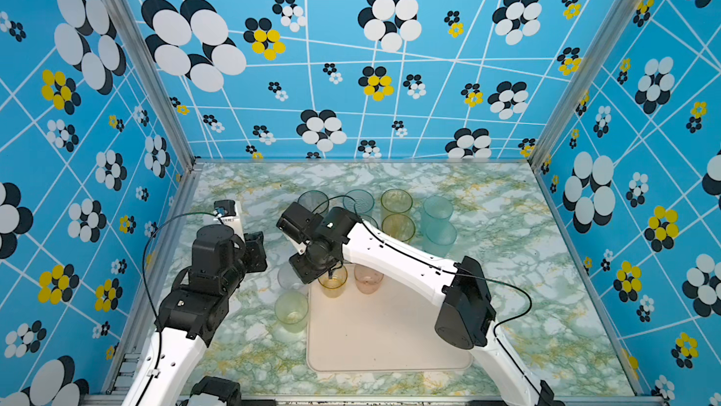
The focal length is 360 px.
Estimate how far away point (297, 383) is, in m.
0.80
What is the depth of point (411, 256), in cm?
56.6
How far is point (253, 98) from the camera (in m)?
1.09
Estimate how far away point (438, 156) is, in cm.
127.6
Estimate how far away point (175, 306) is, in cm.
51.8
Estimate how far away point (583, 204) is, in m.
1.04
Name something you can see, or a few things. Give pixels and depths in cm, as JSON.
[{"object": "tall yellow-olive tumbler", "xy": [394, 198], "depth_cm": 97.6}]
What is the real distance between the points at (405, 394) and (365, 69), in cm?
82.0
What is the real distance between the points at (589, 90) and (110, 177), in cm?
127.8
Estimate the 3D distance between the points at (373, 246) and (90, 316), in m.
0.66
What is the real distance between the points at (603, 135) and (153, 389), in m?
1.13
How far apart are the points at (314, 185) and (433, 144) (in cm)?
43.0
